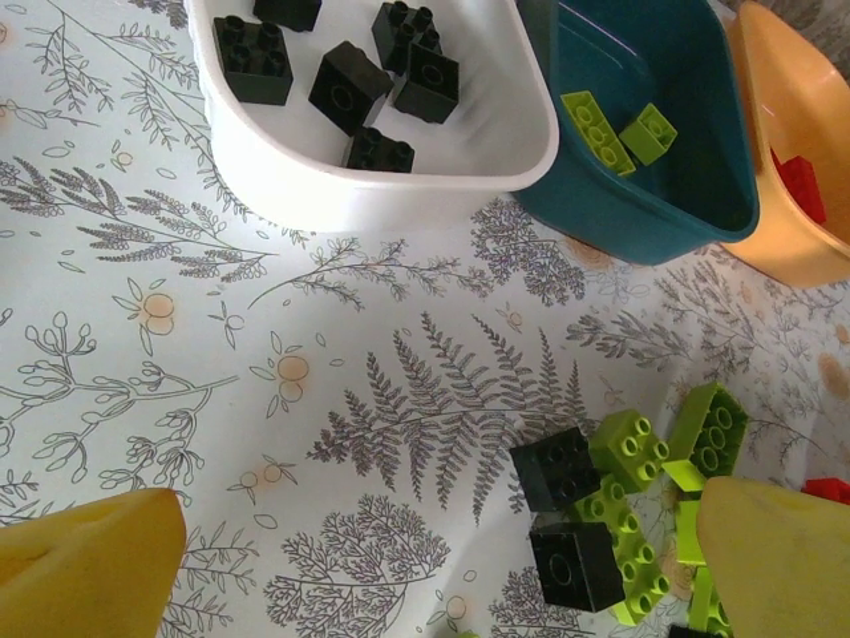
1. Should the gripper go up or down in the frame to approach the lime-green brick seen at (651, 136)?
up
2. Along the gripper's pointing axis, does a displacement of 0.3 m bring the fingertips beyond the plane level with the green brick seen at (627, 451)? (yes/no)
Yes.
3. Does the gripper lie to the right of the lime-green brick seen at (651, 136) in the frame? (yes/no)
No.
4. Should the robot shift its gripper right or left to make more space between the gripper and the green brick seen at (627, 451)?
left
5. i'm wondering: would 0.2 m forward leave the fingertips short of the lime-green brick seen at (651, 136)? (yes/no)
Yes.
